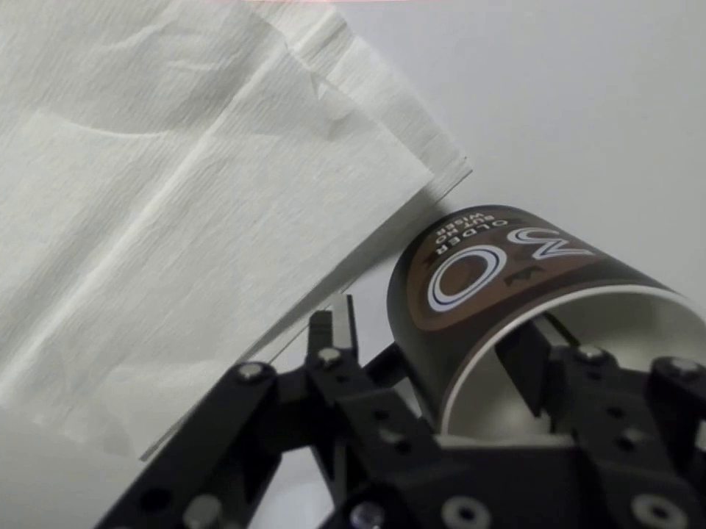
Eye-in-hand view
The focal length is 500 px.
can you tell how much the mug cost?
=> no, can't tell from the photo.
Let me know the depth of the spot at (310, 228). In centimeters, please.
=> Around 20.4 centimeters
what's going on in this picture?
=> a black robot gripper is at the rim of a dark mug with a printed design, next to some folded white paper-like sheets on a pale surface.
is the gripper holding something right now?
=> yes, it has one of its fingers inside a mug and another on the outside.
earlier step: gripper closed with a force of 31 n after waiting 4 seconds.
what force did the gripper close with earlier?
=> 31 n
